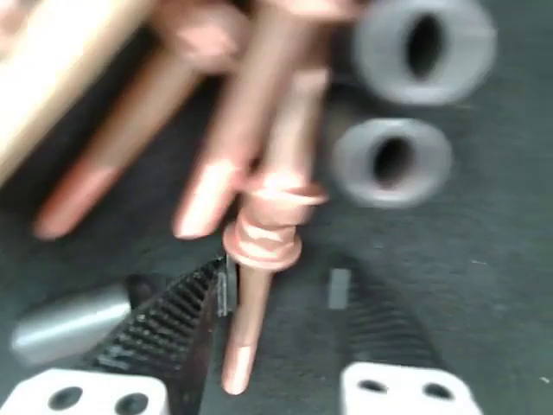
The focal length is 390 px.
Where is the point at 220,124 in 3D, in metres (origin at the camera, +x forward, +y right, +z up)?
(0.085, -0.010, 0.017)

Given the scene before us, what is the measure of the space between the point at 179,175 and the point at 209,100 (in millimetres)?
22

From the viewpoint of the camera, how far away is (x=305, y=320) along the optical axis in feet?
0.41

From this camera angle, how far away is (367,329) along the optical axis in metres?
0.09

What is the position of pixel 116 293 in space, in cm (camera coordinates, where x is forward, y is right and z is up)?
(11.5, -4.4, -2.7)

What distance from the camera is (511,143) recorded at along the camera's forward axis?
95mm

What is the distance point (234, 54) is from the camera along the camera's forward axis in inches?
3.10

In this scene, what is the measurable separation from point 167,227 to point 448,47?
0.269 feet

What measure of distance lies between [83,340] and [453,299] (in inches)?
4.35

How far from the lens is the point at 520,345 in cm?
12.8

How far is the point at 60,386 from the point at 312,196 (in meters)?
0.06

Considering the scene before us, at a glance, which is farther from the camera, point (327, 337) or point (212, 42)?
point (327, 337)

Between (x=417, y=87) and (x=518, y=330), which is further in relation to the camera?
(x=518, y=330)

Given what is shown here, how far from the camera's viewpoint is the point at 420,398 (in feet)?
0.24

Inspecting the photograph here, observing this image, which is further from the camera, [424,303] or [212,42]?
[424,303]

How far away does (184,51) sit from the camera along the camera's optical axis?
80 mm

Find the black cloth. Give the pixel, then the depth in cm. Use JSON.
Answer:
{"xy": [484, 260], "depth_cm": 11.2}

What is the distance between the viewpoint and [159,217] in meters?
0.11
